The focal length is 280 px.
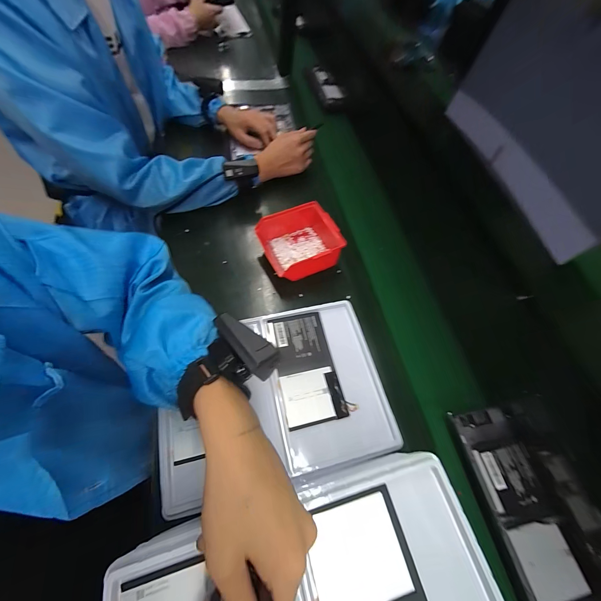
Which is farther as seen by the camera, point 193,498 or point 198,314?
point 193,498

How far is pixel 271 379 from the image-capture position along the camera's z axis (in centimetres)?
42.0

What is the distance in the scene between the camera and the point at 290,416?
40.7 centimetres

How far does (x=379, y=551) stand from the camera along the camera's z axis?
310 mm

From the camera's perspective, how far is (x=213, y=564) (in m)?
0.178

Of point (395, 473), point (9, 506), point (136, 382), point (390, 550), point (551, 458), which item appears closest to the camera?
point (9, 506)

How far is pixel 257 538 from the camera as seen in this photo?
182 mm

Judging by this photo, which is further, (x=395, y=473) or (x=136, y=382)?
(x=395, y=473)

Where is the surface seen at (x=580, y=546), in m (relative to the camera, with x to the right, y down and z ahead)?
(0.354, 0.312, 0.352)

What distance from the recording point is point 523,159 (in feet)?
1.809

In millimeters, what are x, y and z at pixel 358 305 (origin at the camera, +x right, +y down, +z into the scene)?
(121, 9, 575)

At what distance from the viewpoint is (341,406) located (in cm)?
41.9

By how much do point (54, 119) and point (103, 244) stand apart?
28.2 cm

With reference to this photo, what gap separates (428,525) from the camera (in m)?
0.278

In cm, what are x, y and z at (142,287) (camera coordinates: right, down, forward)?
(-16.5, -1.3, 29.0)

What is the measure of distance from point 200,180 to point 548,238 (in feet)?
2.455

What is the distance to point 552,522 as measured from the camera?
1.183 feet

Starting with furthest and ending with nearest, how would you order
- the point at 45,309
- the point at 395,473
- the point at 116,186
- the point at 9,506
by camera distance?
the point at 116,186 > the point at 395,473 > the point at 45,309 > the point at 9,506

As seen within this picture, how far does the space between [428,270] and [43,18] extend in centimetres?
110.7

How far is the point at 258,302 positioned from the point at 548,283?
969mm

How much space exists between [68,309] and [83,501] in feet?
0.503

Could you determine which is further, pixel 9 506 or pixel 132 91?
pixel 132 91

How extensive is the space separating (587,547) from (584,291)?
31.39 inches
